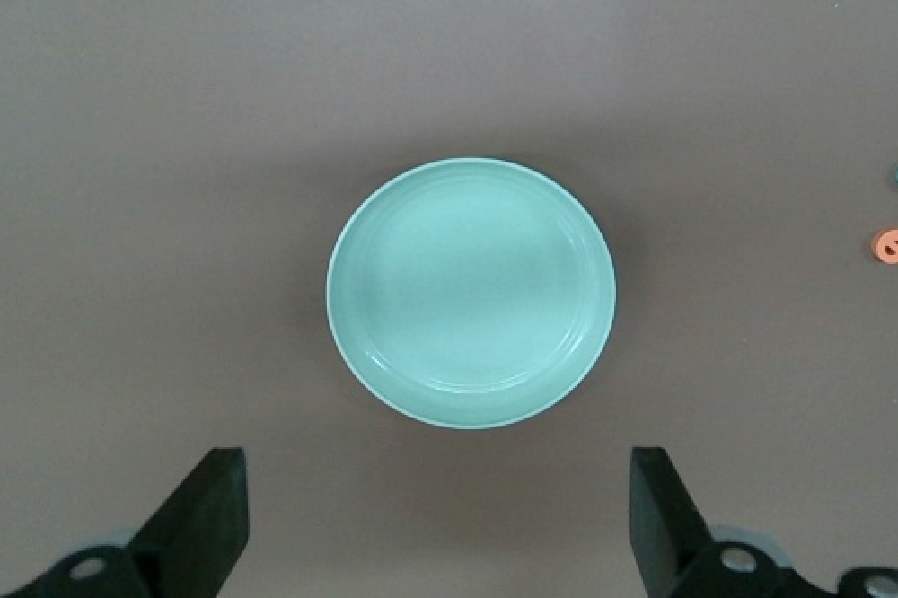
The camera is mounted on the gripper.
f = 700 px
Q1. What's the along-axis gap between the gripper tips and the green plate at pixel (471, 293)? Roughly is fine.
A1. Approx. 13 in.

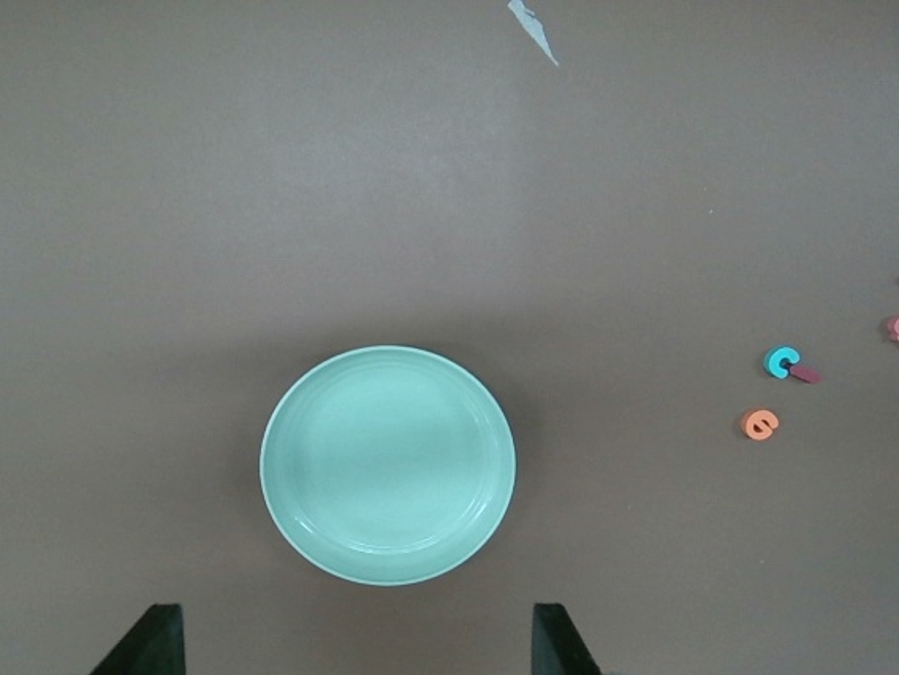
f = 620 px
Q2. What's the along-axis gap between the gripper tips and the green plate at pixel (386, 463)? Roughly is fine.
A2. Approx. 13 in.

